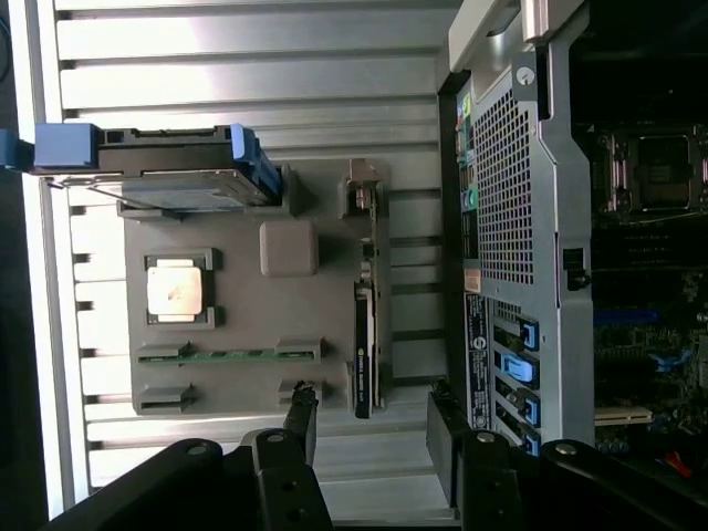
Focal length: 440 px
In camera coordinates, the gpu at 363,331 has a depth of 29 centimetres.
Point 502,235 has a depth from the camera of 27 centimetres.
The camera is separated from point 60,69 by 36 centimetres.
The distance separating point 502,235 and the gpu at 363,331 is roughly 11 centimetres.
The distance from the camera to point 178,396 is 33 centimetres.
